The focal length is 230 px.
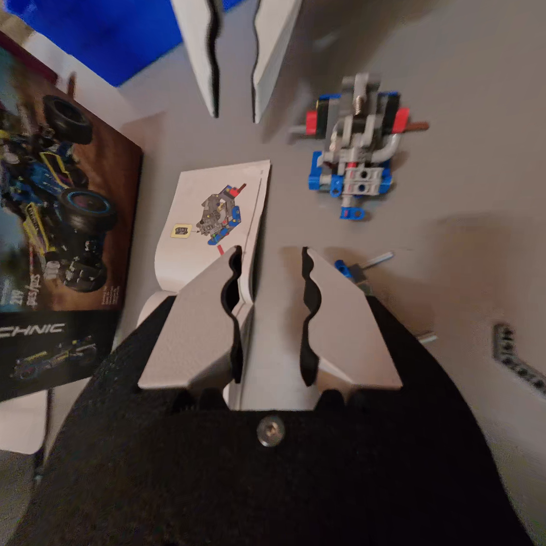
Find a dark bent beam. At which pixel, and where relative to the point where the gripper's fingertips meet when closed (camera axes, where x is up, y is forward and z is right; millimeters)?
[514,360], offset (-64, -24, 135)

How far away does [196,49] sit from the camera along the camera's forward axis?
14.0 centimetres

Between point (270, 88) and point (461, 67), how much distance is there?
5.58 inches

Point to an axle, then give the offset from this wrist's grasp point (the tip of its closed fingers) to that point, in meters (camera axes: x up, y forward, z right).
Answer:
[379,260], offset (-0.005, 0.010, 0.076)

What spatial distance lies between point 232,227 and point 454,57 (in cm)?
21.0

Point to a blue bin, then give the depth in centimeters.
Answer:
[97, 38], 25.7 centimeters

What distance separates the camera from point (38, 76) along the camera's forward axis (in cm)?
18.4

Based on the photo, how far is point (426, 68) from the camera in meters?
0.17

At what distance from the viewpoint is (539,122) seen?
146 millimetres

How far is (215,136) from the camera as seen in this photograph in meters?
0.24

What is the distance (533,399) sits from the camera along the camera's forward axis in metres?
0.13

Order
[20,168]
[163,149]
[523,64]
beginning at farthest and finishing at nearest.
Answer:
[163,149] > [20,168] > [523,64]

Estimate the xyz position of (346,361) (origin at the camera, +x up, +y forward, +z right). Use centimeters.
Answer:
(-2.7, 6.9, 2.2)

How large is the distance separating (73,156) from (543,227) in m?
0.36

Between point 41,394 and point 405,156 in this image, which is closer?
point 405,156

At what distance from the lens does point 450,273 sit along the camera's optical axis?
0.15 meters

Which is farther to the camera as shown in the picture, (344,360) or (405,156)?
(405,156)

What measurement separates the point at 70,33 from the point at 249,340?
37.7 cm

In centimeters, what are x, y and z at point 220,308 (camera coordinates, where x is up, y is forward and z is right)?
(-1.4, 8.8, -2.0)

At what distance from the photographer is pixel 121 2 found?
9.16 inches

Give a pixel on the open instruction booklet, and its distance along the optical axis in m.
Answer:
[218,218], 0.214 m
